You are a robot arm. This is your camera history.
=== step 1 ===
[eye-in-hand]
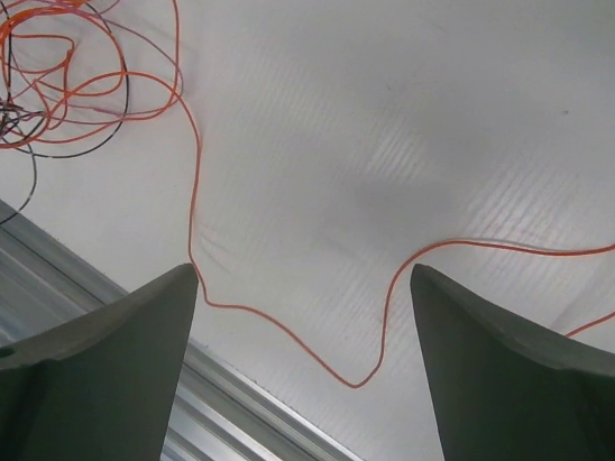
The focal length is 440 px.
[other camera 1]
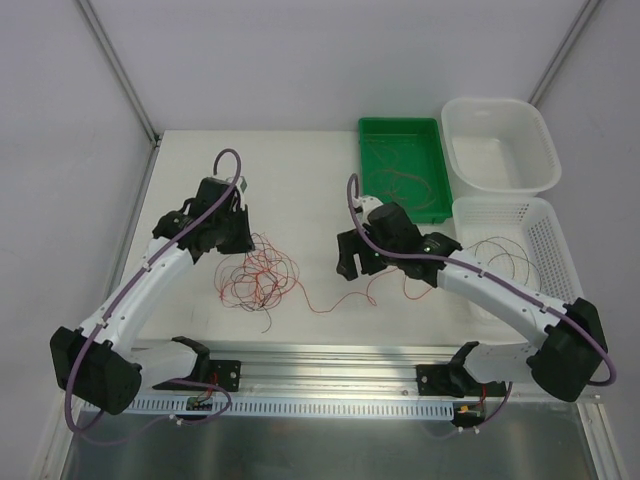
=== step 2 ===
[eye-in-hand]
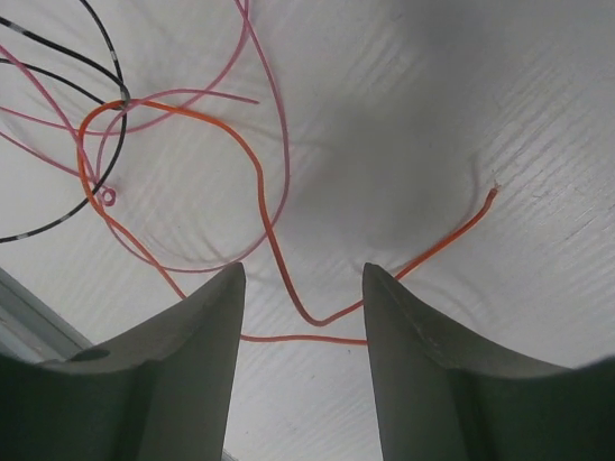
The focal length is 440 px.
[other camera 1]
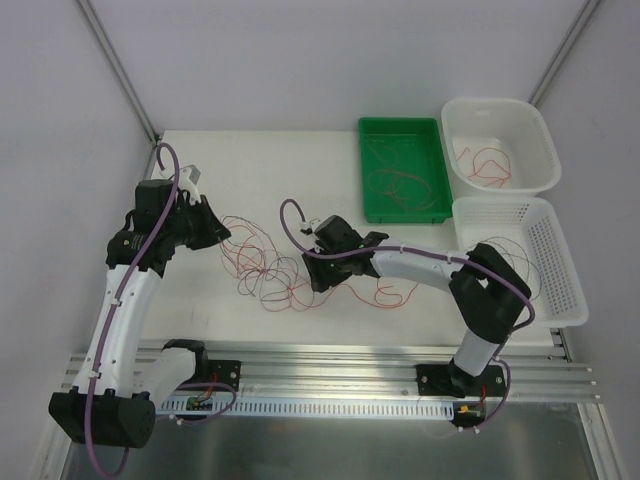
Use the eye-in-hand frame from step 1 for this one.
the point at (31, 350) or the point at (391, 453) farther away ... point at (391, 453)
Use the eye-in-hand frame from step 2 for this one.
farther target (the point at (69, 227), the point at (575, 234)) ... point at (69, 227)
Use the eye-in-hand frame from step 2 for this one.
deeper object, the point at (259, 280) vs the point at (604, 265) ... point at (259, 280)
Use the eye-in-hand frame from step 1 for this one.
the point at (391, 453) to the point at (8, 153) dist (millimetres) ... 379
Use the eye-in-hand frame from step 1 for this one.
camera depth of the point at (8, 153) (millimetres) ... 351
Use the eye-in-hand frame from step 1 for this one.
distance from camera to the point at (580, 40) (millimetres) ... 240
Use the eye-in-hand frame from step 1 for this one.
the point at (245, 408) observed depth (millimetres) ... 330
